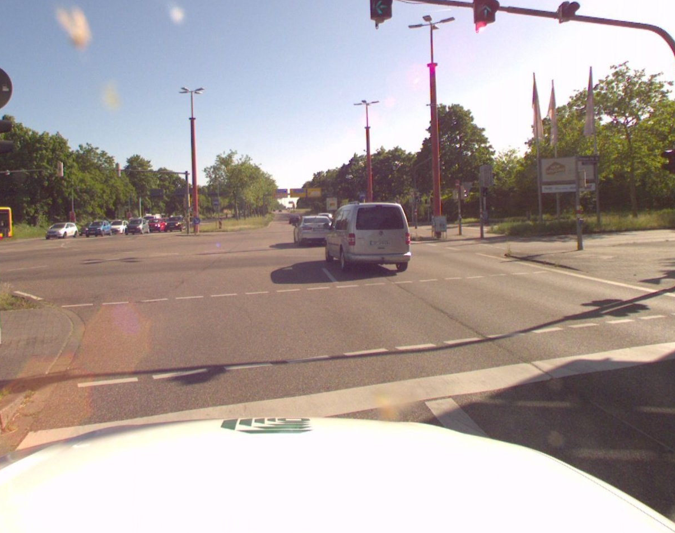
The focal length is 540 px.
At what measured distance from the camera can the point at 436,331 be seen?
7478 millimetres

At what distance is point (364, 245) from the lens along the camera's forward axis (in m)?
13.8

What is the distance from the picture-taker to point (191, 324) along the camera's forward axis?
787 centimetres

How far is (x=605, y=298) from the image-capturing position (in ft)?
34.1

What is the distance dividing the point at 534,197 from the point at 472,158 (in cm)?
1101

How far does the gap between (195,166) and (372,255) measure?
119 feet

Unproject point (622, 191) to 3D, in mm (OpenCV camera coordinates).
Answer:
(37734, -10391, 79202)

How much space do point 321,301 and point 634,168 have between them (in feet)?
122

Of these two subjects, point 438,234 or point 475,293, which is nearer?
point 475,293

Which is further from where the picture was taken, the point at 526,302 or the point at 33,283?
the point at 33,283

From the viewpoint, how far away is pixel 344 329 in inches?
296

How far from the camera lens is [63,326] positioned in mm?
7614

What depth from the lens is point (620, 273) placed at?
46.7 ft

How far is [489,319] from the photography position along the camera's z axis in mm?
8232

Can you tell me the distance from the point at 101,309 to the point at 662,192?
290 feet

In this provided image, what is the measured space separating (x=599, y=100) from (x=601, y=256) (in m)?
26.4

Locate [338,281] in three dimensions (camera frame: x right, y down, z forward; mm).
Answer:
(-66, 320, 12607)

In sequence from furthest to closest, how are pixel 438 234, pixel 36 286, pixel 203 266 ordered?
pixel 438 234 → pixel 203 266 → pixel 36 286

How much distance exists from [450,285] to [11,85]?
9187mm

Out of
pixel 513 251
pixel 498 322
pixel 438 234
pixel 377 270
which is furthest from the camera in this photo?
pixel 438 234

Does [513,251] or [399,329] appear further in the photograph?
[513,251]

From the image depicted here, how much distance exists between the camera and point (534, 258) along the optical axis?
17687mm

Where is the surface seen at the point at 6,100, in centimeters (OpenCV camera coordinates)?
(-426, -209, 628)
